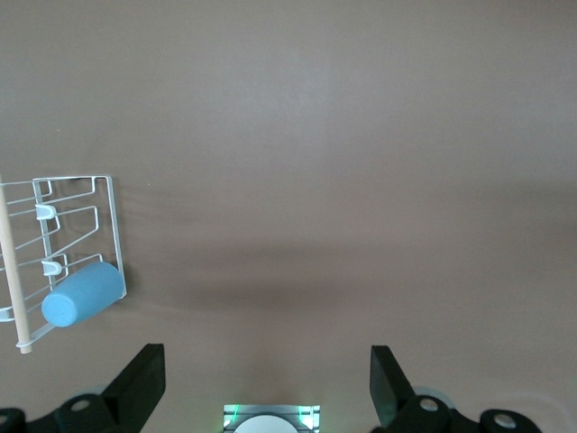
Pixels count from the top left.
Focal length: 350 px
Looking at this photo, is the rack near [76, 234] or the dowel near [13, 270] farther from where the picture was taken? the rack
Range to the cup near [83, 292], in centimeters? about 51.8 centimeters
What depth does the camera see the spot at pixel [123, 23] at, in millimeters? about 563 millimeters
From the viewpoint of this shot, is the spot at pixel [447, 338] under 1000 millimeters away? yes
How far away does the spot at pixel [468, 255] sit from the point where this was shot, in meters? about 0.647 meters
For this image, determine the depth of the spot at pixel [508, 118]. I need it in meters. about 0.601 meters
